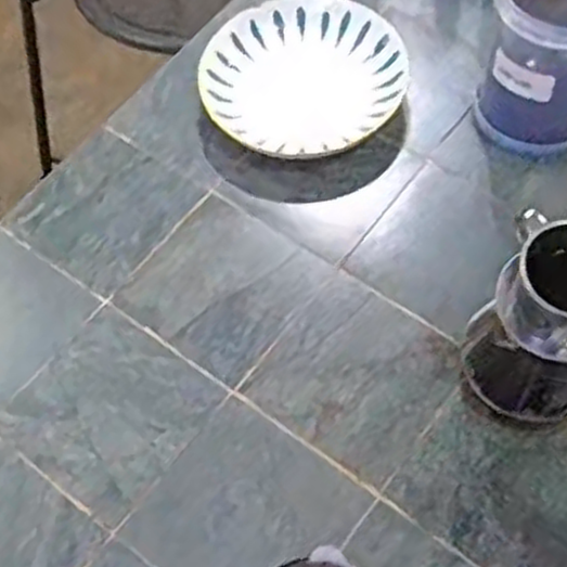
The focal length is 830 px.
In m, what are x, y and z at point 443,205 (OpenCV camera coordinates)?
(0.153, -0.074, 0.796)

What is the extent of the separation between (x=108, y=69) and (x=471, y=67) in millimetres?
1551

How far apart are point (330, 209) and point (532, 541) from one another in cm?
34.9

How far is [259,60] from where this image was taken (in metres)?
0.883

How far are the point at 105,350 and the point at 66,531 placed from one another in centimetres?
16.2

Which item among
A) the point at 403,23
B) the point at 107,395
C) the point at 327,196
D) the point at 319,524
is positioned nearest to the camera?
the point at 319,524

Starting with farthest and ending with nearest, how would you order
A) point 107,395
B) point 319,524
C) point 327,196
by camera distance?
point 327,196
point 107,395
point 319,524

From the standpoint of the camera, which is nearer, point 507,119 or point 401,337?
point 401,337

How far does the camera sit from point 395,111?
84.1 cm

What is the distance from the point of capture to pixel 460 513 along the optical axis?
0.642 m

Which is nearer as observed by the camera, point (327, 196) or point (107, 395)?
point (107, 395)

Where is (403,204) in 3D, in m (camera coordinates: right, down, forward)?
(0.115, -0.075, 0.796)

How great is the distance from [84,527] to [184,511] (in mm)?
81

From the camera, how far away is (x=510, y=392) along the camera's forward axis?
2.203 feet

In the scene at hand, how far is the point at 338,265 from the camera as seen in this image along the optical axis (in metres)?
0.767

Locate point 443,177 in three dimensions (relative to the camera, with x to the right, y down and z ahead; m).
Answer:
(0.155, -0.103, 0.808)

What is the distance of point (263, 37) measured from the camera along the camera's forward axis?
2.932 feet

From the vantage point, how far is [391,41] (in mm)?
842

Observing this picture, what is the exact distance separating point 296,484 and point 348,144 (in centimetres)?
34.0

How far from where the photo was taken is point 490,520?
2.096ft

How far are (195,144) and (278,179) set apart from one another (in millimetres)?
98

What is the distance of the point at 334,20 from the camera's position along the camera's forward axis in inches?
34.95

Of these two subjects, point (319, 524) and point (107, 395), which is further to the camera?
point (107, 395)
